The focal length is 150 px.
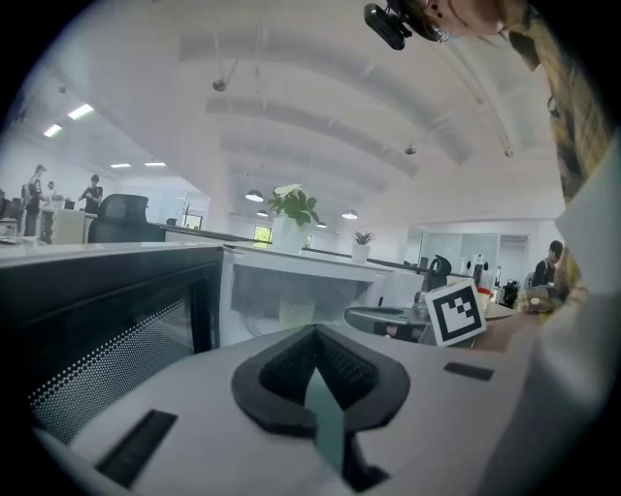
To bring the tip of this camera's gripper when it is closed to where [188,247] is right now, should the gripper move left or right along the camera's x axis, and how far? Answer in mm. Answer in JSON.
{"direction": "left", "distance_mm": 130}

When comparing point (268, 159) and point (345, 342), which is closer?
point (345, 342)

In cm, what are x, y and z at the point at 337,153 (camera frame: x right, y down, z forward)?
(63.0, -241.9, 327.4)

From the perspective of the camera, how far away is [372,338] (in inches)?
3.01

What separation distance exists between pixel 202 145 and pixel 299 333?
15.697 ft

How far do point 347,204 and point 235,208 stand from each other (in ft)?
13.925

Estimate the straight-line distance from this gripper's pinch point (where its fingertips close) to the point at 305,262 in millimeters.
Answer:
146

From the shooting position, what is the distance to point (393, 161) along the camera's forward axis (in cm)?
307.9

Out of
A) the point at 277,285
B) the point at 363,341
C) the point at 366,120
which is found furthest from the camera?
the point at 366,120

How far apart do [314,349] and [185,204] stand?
5665 millimetres

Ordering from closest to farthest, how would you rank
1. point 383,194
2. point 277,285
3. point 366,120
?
point 277,285 → point 366,120 → point 383,194

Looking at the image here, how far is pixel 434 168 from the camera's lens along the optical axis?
109.79 inches

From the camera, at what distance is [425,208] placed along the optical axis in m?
3.180

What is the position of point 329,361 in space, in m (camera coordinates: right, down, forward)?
(0.011, 0.072, 0.080)

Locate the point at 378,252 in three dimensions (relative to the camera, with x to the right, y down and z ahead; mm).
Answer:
(2226, 96, 4640)

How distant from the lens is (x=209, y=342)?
178 mm

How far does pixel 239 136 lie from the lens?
2874 millimetres

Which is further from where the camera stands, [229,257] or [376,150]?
[376,150]

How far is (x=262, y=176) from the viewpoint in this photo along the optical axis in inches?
177.57

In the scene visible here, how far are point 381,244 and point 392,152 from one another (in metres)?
2.771

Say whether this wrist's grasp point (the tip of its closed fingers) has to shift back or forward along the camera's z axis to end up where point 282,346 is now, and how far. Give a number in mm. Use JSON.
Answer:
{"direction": "back", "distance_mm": 39}

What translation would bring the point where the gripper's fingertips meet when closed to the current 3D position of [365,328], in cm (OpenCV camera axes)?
(6.4, 5.5, 6.9)

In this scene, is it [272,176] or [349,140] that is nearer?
[349,140]

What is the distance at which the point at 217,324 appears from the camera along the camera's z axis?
20.3cm

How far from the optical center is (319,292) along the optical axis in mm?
493

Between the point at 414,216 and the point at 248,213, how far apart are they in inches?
212.83

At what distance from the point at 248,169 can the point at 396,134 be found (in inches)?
165.03
